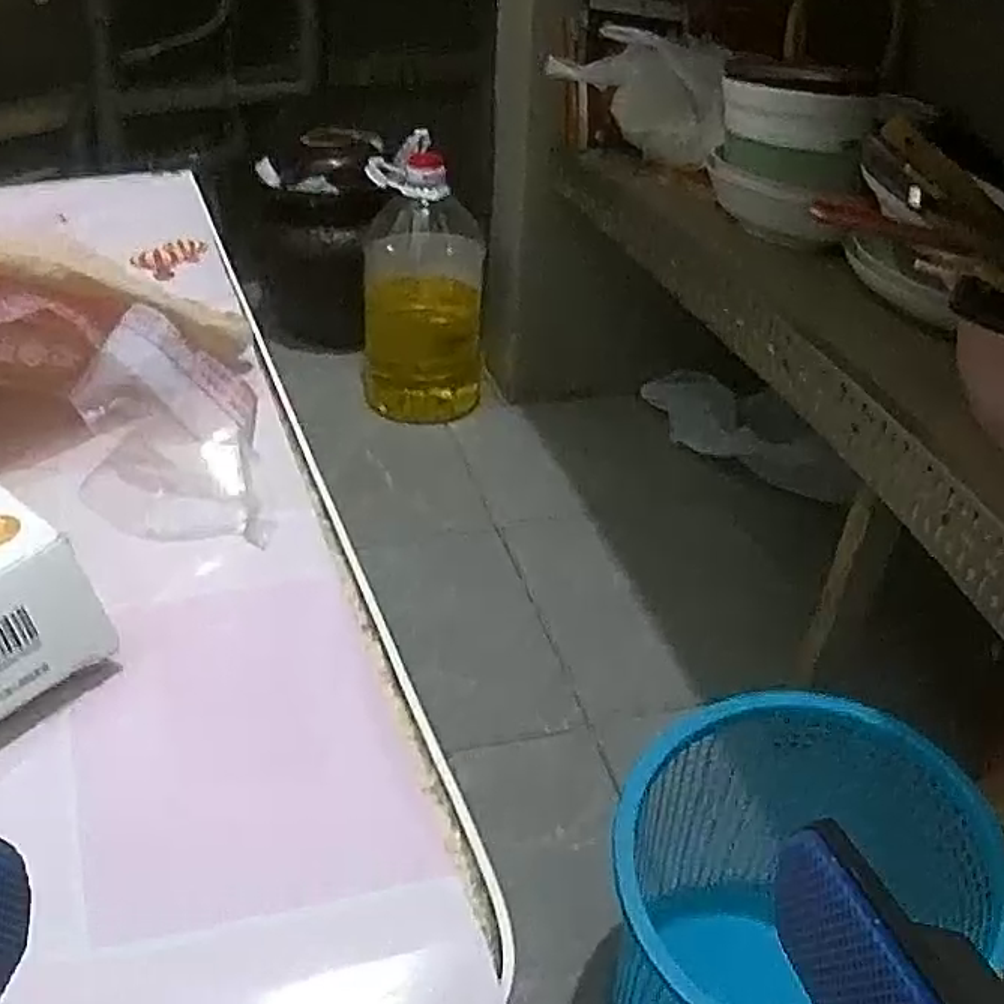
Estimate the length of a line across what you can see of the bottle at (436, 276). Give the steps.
Real span ≈ 15.1 cm
Edge pixels: (365, 276), (482, 276)
Apparent span = 482 − 365 = 117 px
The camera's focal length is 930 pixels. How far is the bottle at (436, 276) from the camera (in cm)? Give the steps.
Depth = focal length × real span ÷ apparent span = 930 × 15.1 ÷ 117 = 120.0 cm
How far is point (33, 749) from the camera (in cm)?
19.7
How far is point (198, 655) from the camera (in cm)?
22.0
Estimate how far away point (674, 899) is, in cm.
66.1
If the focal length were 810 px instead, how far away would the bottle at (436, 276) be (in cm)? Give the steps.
Depth = focal length × real span ÷ apparent span = 810 × 15.1 ÷ 117 = 104.5 cm
